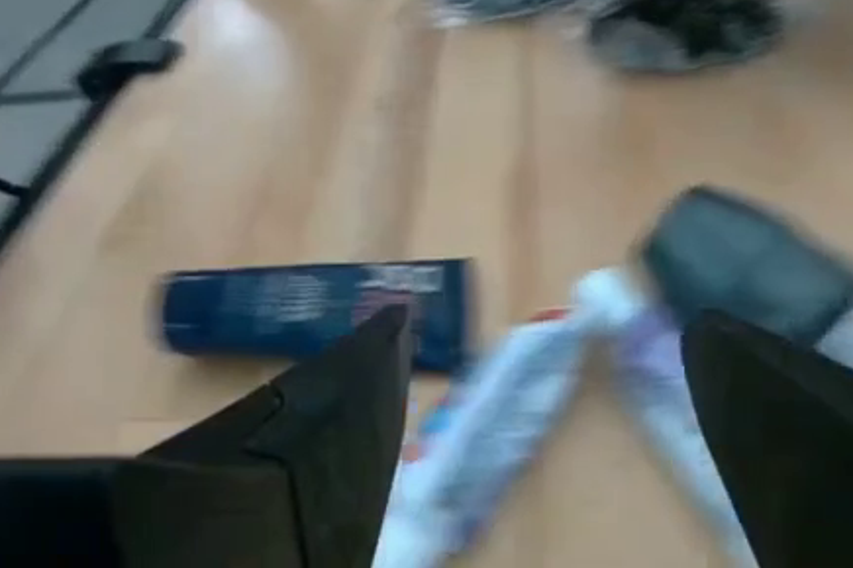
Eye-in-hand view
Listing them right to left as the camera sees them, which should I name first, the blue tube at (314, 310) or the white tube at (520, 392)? the white tube
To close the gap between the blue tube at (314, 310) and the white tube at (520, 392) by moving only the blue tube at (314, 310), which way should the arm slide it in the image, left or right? right
